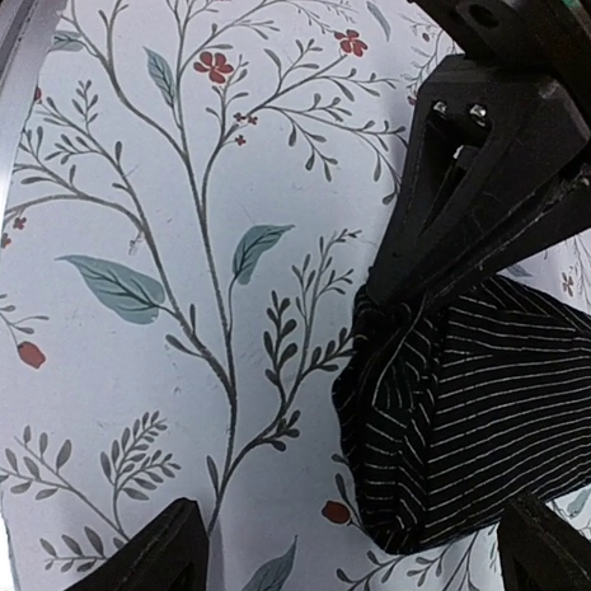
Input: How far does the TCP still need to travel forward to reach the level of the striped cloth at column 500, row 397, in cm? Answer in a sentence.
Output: Depth-wise, along the approach, the striped cloth at column 500, row 397 lies in front of the fingers by 6.8 centimetres.
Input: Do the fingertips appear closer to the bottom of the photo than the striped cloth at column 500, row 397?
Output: Yes.
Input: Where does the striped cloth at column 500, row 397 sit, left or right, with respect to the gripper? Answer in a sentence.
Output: The side of the gripper that the striped cloth at column 500, row 397 is on is the right.
